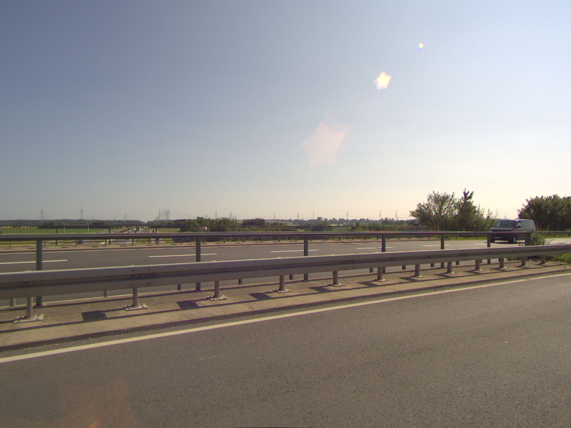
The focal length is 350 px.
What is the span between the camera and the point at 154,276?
199 inches

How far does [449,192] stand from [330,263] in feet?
127

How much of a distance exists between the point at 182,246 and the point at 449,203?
3401 centimetres

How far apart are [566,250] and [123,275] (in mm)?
15258

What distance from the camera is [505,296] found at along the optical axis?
684 centimetres

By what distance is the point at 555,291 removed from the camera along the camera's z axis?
753cm

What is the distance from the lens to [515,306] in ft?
20.1

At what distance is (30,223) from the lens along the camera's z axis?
16.9 meters

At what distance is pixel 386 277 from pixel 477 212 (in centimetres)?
3877

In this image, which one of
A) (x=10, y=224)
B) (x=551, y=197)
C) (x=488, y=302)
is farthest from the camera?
(x=551, y=197)

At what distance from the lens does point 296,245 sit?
1990 centimetres

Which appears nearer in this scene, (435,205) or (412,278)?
(412,278)

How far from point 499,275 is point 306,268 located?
235 inches

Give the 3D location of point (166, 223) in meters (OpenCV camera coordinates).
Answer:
(-7.07, 0.54, 20.60)

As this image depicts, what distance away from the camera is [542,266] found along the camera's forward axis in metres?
10.9

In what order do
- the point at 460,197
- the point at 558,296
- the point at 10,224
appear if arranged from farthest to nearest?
1. the point at 460,197
2. the point at 10,224
3. the point at 558,296

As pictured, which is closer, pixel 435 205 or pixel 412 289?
pixel 412 289

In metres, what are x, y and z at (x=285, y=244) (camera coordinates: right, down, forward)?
(-0.01, 1.72, 20.59)

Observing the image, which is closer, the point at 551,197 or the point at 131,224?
the point at 131,224

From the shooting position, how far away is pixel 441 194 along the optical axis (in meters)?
40.1

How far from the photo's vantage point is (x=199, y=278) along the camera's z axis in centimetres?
538

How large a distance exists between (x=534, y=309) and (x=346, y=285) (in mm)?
3138

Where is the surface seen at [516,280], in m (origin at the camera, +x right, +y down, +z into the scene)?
(5.62, 1.56, 8.76)
